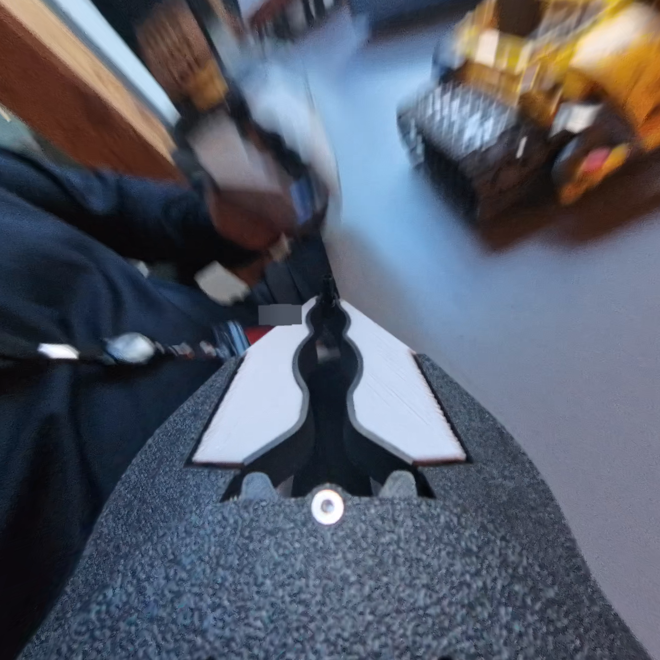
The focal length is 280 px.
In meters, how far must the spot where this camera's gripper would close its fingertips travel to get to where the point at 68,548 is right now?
0.207

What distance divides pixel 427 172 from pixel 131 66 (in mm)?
4902

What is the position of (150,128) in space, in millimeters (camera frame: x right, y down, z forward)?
(-482, -541, 744)

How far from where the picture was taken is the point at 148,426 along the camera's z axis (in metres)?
0.204

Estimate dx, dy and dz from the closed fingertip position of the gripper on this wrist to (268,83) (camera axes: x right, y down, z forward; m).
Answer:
(-0.033, -0.122, 0.000)

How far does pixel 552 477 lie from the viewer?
12.1 cm

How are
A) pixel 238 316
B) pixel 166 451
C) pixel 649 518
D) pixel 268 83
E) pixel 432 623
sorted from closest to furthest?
1. pixel 432 623
2. pixel 166 451
3. pixel 649 518
4. pixel 268 83
5. pixel 238 316

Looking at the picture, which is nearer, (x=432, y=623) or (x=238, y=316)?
(x=432, y=623)

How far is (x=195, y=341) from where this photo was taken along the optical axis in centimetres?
26.2

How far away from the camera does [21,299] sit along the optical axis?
193 millimetres

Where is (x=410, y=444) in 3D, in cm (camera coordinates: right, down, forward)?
(2.0, 2.8, 6.8)

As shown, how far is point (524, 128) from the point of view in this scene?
14.8cm

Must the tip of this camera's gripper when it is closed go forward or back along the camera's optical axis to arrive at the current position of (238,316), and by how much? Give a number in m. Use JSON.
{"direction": "forward", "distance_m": 0.176}

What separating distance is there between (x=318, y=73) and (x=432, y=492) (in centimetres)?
58.0

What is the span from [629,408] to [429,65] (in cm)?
36.3

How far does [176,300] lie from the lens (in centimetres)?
29.1

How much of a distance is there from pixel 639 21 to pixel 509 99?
0.171 ft

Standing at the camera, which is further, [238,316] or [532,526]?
[238,316]

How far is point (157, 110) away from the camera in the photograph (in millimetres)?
3473

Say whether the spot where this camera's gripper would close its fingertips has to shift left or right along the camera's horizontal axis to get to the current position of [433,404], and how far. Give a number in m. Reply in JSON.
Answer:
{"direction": "right", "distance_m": 0.030}

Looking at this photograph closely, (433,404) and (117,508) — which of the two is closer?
(117,508)

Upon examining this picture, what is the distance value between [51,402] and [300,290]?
0.844 feet

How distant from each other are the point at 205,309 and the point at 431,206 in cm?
24.6

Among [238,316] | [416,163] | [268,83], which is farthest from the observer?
[238,316]

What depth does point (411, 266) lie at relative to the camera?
0.202m

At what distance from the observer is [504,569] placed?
1.74 inches

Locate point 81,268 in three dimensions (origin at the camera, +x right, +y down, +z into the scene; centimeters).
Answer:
(-21.1, -5.2, 23.5)
